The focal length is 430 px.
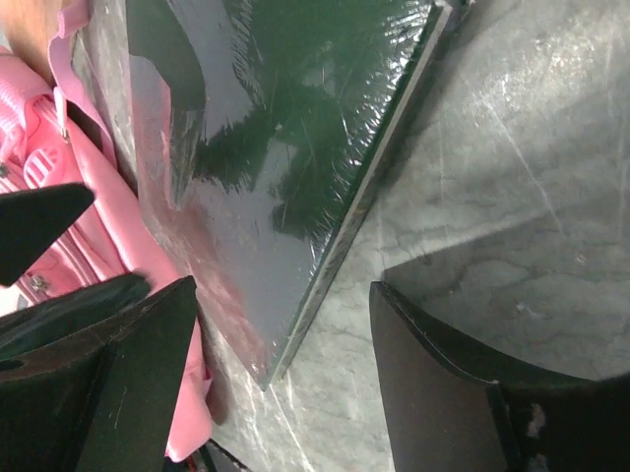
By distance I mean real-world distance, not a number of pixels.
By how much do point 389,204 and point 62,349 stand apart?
96 mm

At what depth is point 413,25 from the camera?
3.71 inches

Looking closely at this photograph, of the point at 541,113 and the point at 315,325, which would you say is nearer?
the point at 541,113

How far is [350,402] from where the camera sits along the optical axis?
0.200 meters

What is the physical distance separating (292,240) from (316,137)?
0.045m

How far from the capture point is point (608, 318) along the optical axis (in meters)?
0.098

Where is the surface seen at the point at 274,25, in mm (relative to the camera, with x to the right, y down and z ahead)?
(-12, -61, 123)

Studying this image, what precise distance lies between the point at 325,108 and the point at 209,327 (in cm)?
23.8

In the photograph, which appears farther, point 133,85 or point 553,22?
point 133,85

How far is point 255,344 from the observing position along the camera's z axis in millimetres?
223

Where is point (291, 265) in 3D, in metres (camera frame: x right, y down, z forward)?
(-0.009, 0.012, 0.166)

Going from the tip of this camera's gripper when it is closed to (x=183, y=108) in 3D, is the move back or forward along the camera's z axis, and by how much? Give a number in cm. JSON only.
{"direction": "forward", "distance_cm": 2.9}

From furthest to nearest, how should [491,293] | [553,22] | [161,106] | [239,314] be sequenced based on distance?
[239,314] > [161,106] > [491,293] > [553,22]

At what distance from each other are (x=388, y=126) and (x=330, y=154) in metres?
0.021

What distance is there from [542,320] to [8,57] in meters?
0.445

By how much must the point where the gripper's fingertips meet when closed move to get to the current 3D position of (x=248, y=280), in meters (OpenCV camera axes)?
(-0.020, 0.003, 0.050)

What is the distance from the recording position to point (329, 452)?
0.240 meters

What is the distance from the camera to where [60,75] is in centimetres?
28.3

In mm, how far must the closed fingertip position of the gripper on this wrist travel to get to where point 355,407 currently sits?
85

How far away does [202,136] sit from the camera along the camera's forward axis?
0.176m

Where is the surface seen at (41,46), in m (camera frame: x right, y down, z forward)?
(-0.219, -0.152, 0.329)

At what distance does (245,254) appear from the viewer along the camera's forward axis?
0.624ft

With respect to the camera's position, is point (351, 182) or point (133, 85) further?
point (133, 85)

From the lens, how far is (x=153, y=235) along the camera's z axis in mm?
285

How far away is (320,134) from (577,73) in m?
0.064

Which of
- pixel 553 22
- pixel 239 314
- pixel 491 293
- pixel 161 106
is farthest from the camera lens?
pixel 239 314

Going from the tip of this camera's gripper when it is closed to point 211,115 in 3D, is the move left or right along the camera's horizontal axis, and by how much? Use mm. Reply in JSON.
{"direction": "left", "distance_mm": 29}
